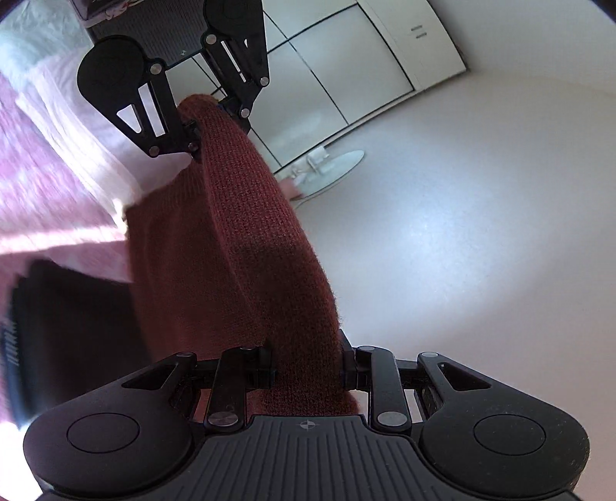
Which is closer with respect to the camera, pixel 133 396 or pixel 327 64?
pixel 133 396

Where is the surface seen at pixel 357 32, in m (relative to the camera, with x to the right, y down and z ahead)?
(0.379, -1.738, 1.582)

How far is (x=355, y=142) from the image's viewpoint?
1.822 metres

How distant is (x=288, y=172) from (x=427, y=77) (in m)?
1.298

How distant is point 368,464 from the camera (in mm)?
43

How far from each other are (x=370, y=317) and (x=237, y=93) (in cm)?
81.6

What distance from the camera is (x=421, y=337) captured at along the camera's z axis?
744mm

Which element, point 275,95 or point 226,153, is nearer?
point 226,153

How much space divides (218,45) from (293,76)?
2125mm

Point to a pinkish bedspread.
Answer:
(46, 193)

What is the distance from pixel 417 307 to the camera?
81.2 centimetres

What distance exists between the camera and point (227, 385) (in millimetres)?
74

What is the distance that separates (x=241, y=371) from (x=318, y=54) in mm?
2272

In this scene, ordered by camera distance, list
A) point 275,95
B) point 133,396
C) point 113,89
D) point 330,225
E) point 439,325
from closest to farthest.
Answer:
point 133,396 → point 113,89 → point 439,325 → point 330,225 → point 275,95

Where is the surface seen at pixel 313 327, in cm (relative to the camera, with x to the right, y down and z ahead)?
(0.3, 2.2, 11.3)

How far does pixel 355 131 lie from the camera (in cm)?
192.4

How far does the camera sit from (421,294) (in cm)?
83.3

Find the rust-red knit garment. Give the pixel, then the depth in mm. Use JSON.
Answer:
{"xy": [246, 239], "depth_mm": 119}

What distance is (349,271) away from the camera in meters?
1.070
